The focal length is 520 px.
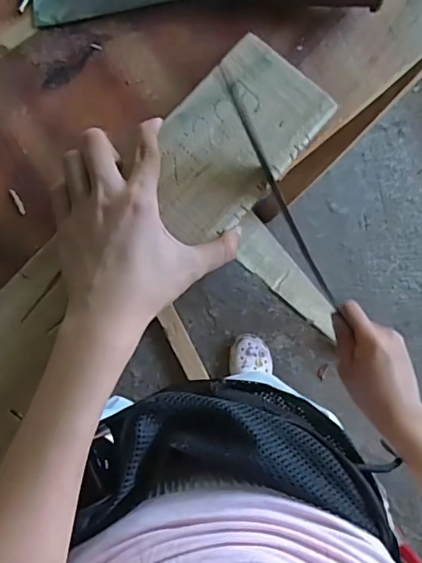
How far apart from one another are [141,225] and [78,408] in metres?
0.114

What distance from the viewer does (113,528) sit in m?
0.343

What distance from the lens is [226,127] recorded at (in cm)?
36.6

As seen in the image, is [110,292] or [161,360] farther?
[161,360]

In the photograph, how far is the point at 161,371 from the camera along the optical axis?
123.4 centimetres

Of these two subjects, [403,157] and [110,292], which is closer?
[110,292]

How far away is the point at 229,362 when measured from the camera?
1259 millimetres

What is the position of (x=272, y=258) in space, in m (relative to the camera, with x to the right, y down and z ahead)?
(0.137, -0.050, 1.167)

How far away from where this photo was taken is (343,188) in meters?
1.325

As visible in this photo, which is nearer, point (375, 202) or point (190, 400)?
point (190, 400)

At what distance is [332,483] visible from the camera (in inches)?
13.99

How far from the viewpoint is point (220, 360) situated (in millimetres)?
1255

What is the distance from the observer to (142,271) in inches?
12.45

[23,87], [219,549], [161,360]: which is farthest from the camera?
[161,360]

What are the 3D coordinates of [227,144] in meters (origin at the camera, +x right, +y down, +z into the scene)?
(0.011, -0.095, 0.366)

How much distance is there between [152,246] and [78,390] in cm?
9.7

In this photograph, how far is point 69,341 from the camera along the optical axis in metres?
0.306

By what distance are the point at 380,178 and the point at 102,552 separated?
3.953 feet

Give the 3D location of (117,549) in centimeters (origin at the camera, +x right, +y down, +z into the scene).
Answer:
(-6.0, 17.3, 32.6)

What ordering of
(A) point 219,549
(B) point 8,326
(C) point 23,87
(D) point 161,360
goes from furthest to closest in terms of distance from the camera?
(D) point 161,360 > (C) point 23,87 > (B) point 8,326 > (A) point 219,549

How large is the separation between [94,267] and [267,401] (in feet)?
0.620

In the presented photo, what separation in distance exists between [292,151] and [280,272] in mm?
818

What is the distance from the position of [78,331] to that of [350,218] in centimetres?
112.0
